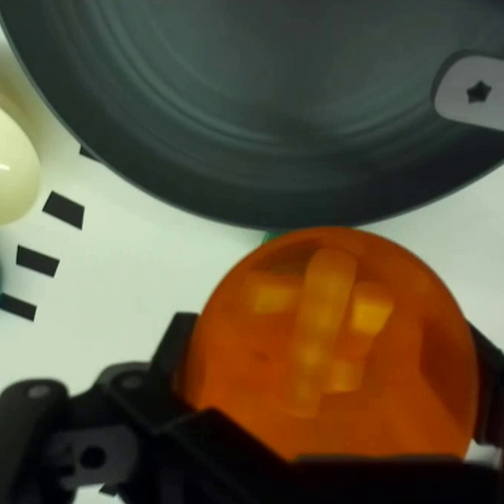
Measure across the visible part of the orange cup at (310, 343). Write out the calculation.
True size ≈ 7.4 cm
Endpoints: (189, 344), (474, 343)
Apparent size = √((474 − 189)² + (344 − 343)²) = 285 px
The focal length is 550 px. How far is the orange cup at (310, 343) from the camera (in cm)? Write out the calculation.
Distance from the camera = focal length × true size / apparent size = 550 × 7.4 / 285 = 14.3 cm
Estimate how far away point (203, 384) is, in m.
0.133
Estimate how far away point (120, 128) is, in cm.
27.0
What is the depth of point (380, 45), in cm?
25.0
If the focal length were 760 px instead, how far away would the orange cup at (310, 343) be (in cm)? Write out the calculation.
Distance from the camera = focal length × true size / apparent size = 760 × 7.4 / 285 = 19.7 cm
